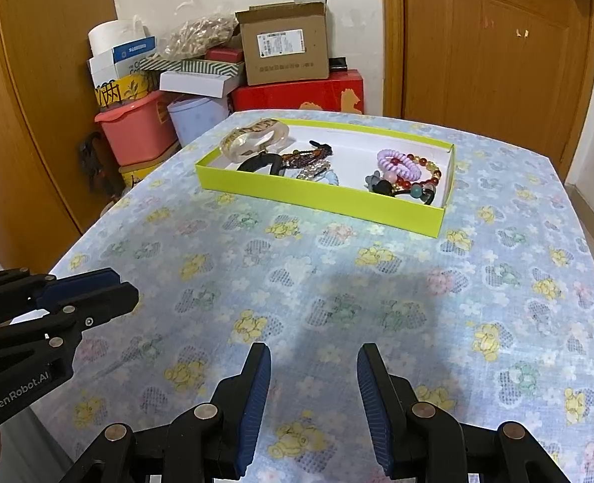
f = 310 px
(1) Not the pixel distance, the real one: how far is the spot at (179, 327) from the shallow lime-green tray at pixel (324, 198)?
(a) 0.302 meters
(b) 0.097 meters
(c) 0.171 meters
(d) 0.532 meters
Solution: (c)
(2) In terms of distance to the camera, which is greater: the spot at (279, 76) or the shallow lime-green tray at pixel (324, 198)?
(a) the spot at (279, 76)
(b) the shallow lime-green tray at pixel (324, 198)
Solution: (a)
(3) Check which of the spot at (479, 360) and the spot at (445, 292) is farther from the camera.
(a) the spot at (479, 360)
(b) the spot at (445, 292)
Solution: (b)
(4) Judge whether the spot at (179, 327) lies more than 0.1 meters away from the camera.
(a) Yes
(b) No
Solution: (a)
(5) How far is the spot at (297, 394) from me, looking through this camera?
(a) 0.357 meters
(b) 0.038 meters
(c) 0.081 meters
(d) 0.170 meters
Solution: (d)
